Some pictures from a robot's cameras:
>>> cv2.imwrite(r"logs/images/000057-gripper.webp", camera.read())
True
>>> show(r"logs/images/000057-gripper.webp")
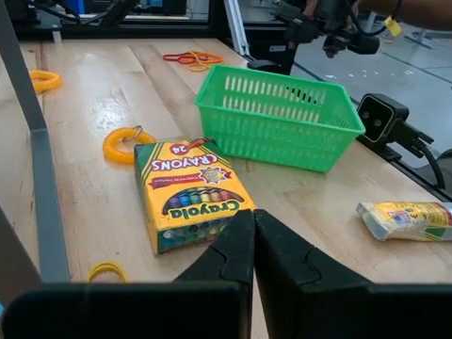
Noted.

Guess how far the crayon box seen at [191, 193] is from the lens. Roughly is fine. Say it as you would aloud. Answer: Two hundred twenty millimetres
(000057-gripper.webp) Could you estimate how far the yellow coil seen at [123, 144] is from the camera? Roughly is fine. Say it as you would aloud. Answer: Three hundred one millimetres
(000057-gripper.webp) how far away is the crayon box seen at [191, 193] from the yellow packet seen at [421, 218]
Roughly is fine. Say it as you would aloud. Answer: One hundred eighty millimetres
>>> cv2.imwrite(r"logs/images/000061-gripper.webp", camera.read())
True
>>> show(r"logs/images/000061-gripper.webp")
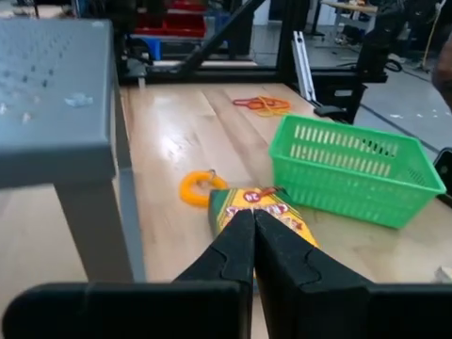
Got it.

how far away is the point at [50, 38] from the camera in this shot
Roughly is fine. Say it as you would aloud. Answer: One hundred eighty millimetres
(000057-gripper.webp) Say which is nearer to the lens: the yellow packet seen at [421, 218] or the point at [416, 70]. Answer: The yellow packet seen at [421, 218]
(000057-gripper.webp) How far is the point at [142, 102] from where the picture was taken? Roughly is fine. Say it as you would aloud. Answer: Three hundred eighty-two millimetres
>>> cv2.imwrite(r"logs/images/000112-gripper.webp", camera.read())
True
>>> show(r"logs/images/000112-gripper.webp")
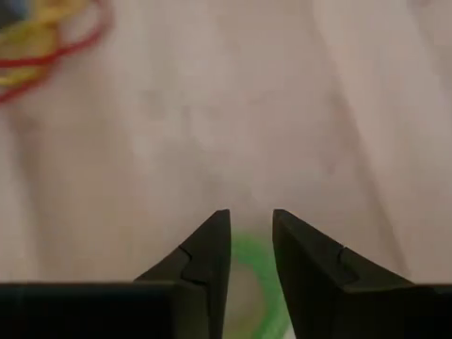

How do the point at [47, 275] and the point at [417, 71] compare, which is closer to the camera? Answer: The point at [47, 275]
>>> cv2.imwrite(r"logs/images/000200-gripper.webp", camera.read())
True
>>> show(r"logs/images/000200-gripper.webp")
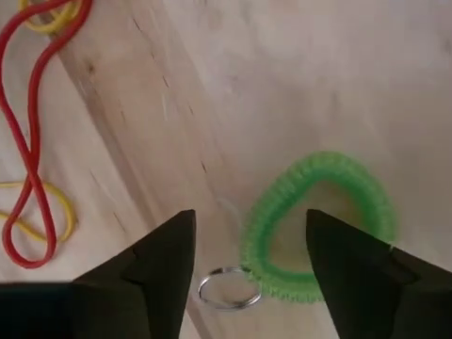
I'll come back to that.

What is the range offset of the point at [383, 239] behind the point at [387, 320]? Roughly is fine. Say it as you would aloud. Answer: Forty-one millimetres
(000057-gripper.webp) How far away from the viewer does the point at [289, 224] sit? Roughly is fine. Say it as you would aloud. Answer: Two hundred forty-five millimetres
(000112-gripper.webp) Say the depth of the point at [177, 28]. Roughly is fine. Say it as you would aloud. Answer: One hundred thirty-three millimetres
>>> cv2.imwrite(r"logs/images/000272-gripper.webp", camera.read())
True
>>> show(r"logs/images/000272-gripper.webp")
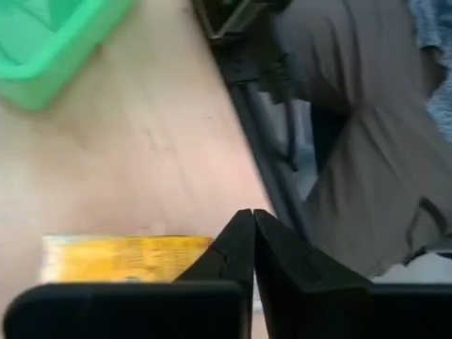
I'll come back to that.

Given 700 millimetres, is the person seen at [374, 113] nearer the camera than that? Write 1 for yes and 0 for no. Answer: 1
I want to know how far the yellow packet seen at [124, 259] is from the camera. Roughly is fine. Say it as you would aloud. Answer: One hundred eleven millimetres
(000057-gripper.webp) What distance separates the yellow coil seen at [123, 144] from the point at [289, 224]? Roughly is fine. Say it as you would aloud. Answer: One hundred seventy-seven millimetres
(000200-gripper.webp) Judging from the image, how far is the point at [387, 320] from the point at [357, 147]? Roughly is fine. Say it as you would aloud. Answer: Fifty-eight millimetres
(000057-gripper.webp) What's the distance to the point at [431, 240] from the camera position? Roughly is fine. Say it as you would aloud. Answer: Two hundred forty-eight millimetres
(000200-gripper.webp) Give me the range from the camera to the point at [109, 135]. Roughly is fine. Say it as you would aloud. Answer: One hundred twenty-one millimetres
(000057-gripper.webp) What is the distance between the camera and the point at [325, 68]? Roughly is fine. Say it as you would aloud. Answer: Three thousand one hundred twenty-nine millimetres
